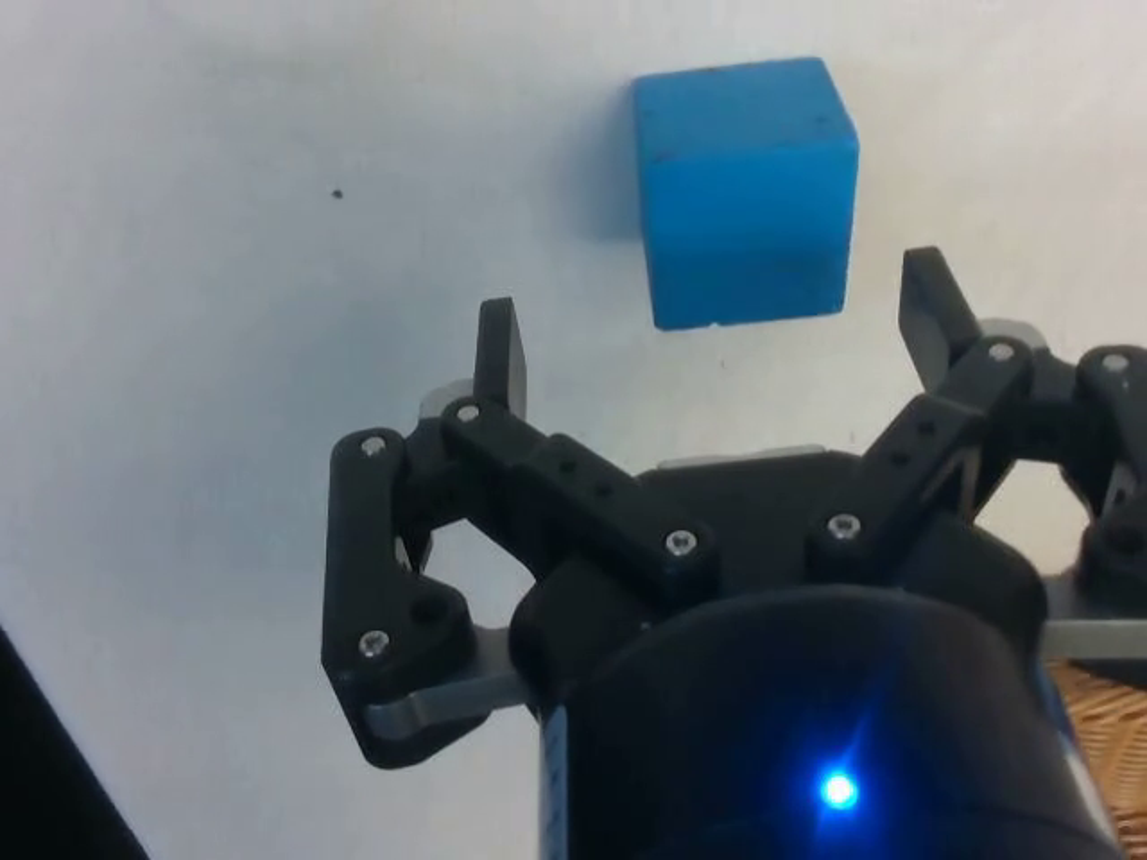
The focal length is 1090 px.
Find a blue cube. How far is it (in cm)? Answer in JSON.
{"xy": [746, 147], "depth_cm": 25.7}
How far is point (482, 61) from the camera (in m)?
0.290
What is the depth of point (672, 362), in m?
0.354
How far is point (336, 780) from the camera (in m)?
0.502
